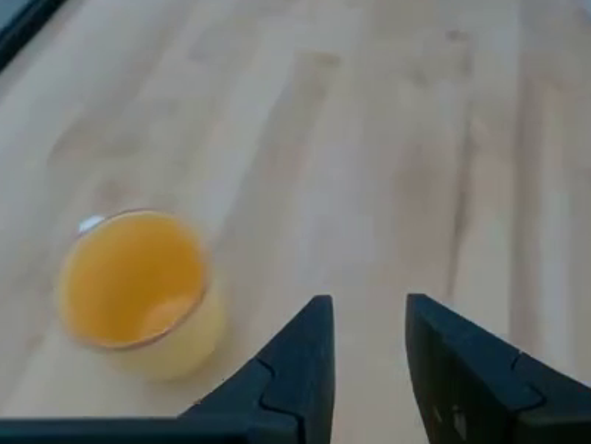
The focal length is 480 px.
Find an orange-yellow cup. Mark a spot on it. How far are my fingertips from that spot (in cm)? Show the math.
Where the fingertips would meet: at (366, 309), depth: about 11.0 cm
Orange-yellow cup: at (143, 310), depth: about 33.3 cm
Ahead = object depth - fingertip depth = 33.3 - 11.0 = 22.3 cm
Right of the fingertips: about -13.5 cm
Down from the fingertips: about 4.0 cm
Distance = sqrt(ahead^2 + right^2 + down^2) = sqrt(22.3^2 + (-13.5)^2 + 4.0^2) = 26.4 cm
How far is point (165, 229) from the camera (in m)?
0.285
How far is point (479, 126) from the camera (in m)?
0.460
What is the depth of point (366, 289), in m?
0.368
